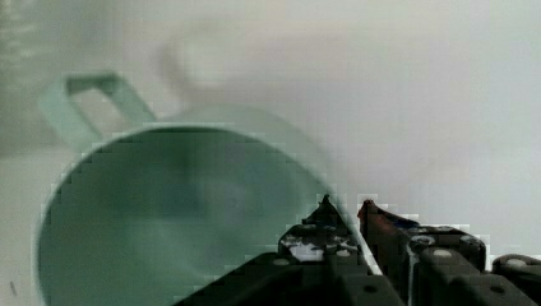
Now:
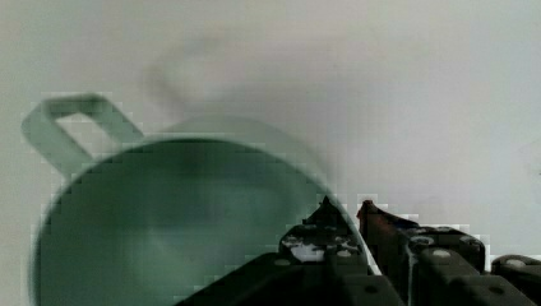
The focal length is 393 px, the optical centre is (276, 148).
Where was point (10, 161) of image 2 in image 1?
out of view
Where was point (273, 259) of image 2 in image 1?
on the gripper
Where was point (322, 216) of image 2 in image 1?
on the gripper
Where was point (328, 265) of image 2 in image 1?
on the gripper
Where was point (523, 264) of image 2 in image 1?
on the gripper
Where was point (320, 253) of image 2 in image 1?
on the gripper
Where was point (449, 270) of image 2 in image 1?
on the gripper
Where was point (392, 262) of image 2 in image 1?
on the gripper
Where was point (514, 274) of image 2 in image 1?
on the gripper
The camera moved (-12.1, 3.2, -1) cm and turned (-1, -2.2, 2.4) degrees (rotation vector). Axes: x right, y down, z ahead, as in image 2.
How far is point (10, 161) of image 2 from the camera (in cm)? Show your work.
Same point in image 1: out of view, so can't triangulate
Estimated depth ~ 19.8 cm
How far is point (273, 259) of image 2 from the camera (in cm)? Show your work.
Same point in image 1: it moves with the camera, so can't triangulate
Estimated depth ~ 11.0 cm
